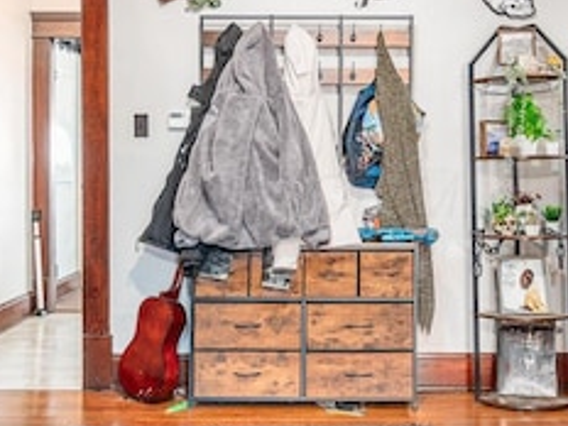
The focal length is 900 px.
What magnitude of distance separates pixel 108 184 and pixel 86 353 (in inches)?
31.0

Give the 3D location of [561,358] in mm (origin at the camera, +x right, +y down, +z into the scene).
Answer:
(1300, 680, 4095)

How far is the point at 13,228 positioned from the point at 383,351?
3.34 metres

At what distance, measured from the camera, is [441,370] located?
4.18 metres

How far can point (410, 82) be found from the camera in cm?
413

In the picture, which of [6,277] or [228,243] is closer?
[228,243]

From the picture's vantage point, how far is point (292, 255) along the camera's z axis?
3.78 meters

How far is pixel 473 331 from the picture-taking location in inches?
160

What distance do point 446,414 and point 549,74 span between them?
1.55 metres

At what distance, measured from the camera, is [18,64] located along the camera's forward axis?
635 cm

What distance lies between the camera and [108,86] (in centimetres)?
426

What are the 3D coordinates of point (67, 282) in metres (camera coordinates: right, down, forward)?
(-1.73, 0.56, 7.48)

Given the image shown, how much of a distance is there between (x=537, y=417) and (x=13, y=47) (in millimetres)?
4301

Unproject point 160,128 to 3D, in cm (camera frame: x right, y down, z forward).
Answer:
(-56, -39, 425)

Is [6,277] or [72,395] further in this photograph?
[6,277]

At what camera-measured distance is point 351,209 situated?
4.00 m

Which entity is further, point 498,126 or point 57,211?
point 57,211

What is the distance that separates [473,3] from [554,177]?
90cm

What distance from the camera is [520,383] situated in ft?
12.8

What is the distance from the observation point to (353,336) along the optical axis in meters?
3.82

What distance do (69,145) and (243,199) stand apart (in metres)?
4.11
